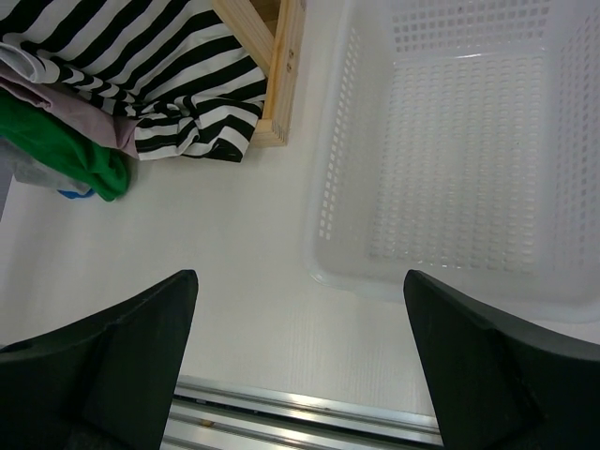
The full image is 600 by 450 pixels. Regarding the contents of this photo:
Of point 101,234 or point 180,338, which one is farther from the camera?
point 101,234

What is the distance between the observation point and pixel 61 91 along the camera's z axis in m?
0.433

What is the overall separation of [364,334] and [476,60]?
0.356 meters

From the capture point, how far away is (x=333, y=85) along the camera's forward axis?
394 mm

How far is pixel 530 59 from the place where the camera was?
420 mm

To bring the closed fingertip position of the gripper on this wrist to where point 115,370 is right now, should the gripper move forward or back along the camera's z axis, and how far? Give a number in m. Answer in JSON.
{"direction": "back", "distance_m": 0.064}

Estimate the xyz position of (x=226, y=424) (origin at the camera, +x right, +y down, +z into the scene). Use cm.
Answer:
(-9.9, 25.0, 46.6)

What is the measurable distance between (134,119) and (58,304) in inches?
13.94

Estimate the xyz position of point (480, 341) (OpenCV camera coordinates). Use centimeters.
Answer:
(4.2, 2.7, 8.7)

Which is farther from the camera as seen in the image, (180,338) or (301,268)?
(301,268)

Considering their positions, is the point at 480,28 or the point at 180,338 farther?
the point at 480,28

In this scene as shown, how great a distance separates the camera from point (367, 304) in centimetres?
43.4

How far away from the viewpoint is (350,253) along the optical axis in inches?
16.48

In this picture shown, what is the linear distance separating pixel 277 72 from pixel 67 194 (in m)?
0.449

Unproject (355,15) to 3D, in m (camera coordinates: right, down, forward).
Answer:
(0.059, -0.242, 0.413)

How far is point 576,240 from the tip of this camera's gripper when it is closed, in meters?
0.296

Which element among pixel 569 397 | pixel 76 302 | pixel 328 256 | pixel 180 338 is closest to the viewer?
pixel 569 397

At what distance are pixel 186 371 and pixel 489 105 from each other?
51.7 cm

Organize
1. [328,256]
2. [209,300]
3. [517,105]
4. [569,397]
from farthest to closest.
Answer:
[209,300] → [517,105] → [328,256] → [569,397]

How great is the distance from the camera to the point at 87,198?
25.94 inches

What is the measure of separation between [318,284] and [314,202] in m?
0.131

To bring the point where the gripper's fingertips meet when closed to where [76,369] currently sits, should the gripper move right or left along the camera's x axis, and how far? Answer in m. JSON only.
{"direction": "left", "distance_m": 0.043}

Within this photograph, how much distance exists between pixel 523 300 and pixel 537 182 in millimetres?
160

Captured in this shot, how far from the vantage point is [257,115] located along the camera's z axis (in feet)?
1.603

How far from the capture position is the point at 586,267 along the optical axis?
0.982ft

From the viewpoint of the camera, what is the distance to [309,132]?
51.5cm

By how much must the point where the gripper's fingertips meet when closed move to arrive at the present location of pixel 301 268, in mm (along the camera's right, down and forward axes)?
(-1, 32, 326)
